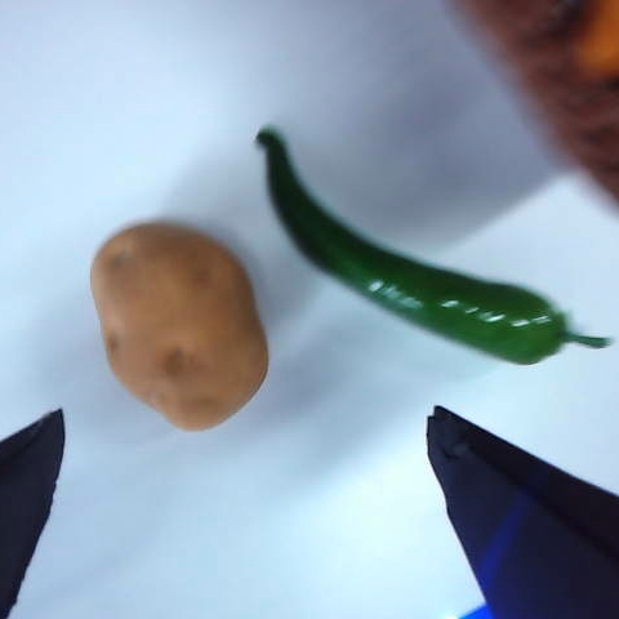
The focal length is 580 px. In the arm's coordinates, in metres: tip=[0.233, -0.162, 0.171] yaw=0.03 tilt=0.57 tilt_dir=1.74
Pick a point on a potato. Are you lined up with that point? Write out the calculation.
Potato: pixel (185, 342)
Going straight down, the gripper lands at: (277, 429)
Offset right in the image ≈ -0.028 m
Offset up in the image ≈ 0.030 m
Image right, in the arm's axes = (cos(yaw), sin(yaw)) = (cos(0.03), sin(0.03)) = (1.000, 0.030)
Image up, in the arm's axes = (-sin(yaw), cos(yaw)) = (-0.030, 1.000)
Move = offset right × image right + offset up × image up = -0.028 × (1.000, 0.030) + 0.030 × (-0.030, 1.000) = (-0.029, 0.029) m
New position = tip + move = (0.233, -0.162) + (-0.029, 0.029) = (0.204, -0.133) m
Length of the move = √((-0.029)² + 0.029²) = 0.041 m
Lined up (within 0.02 m)? 0.041 ≥ 0.02, so no
